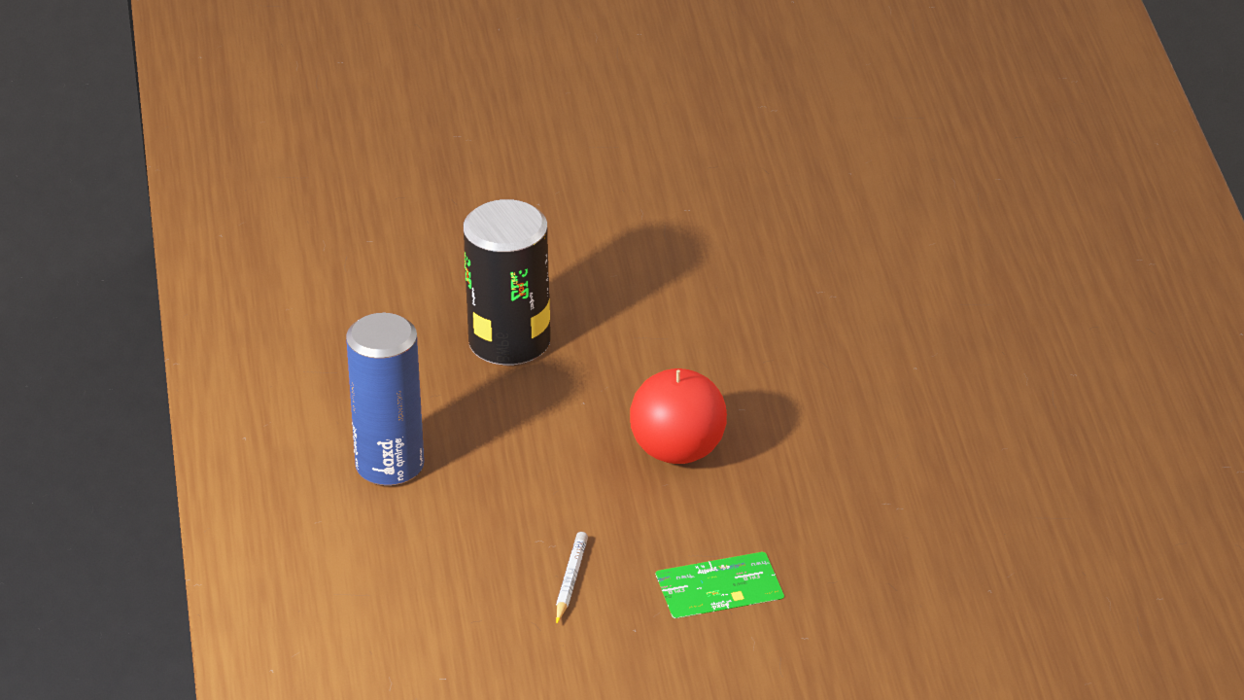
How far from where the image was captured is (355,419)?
9.725 feet

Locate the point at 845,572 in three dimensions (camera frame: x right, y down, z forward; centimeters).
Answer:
(16.7, 16.6, 291.0)

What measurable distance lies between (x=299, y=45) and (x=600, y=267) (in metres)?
0.426

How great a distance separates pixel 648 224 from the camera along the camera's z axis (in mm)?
3253

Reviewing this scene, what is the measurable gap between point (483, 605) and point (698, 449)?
21.7 cm

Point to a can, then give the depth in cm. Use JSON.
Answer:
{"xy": [385, 399], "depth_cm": 293.4}

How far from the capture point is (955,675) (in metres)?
2.821

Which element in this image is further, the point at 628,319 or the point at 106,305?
the point at 106,305

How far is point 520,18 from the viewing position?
11.469ft

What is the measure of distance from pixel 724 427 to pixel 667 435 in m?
0.051

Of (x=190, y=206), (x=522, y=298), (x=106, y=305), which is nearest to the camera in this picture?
(x=522, y=298)

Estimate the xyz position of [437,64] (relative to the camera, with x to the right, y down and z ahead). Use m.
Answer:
(-0.163, -0.252, 3.441)

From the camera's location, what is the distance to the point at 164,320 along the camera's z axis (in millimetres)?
3158

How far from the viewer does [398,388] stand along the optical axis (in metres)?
2.932

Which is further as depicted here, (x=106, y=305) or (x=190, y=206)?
(x=106, y=305)

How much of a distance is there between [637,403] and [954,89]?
56.8 centimetres

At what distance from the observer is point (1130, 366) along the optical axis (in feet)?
10.163

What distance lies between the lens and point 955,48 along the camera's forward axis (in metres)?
3.451
